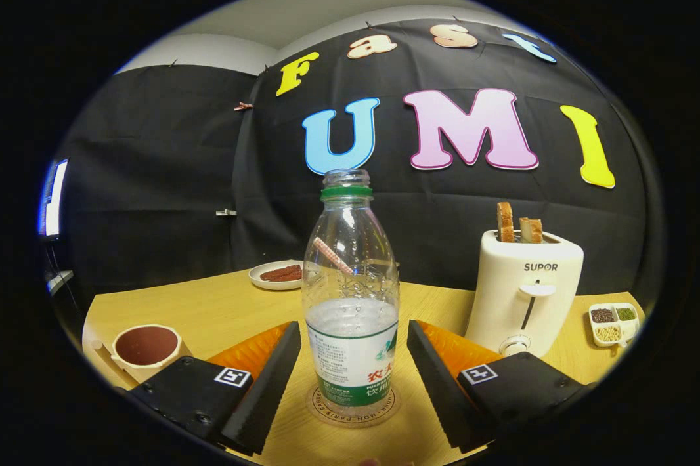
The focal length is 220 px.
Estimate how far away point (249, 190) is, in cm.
98.3
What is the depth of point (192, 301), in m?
0.414
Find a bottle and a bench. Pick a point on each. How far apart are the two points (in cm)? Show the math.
Bottle: pixel (350, 302), depth ≈ 11.0 cm
Bench: pixel (218, 308), depth ≈ 39.1 cm
Offset across the image ≈ 33.7 cm
Depth offset = 39.1 - 11.0 = 28.1 cm
Straight-line distance = √(offset across the image² + depth offset²) = √(33.7² + 28.1²) = 43.9 cm
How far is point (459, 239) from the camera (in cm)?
49.4
